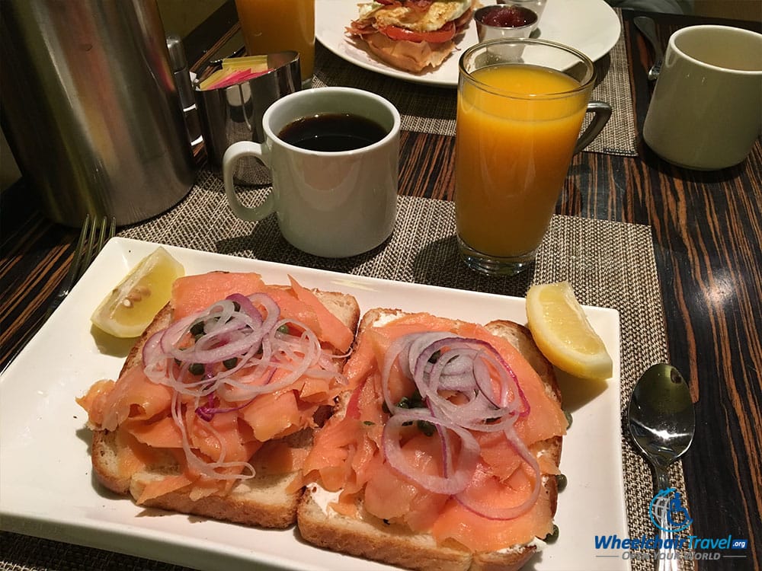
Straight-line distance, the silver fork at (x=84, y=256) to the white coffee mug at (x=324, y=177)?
6.0 in
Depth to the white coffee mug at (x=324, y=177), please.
15.8 in
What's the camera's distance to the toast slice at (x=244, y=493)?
12.4 in
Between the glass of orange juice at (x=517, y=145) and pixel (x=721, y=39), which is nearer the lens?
The glass of orange juice at (x=517, y=145)
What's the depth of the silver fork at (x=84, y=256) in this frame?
16.8 in
